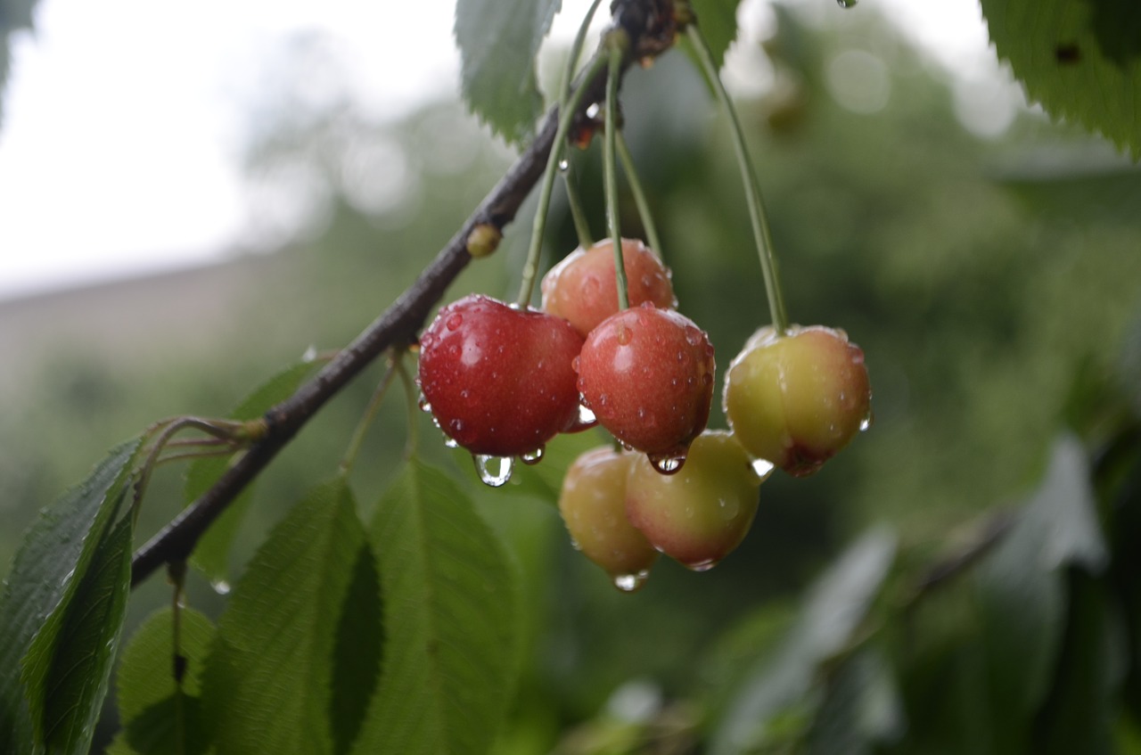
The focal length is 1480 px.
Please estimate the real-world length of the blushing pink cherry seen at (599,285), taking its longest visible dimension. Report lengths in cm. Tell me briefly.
1.7 centimetres, roughly.
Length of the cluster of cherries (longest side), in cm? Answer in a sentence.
It's 5.4 centimetres long.
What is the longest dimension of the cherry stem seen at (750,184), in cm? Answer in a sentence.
It's 4.3 centimetres long.
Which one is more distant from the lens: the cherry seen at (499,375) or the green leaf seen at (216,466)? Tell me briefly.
Probably the green leaf.
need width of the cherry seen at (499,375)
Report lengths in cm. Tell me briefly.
Close to 2.1 centimetres.
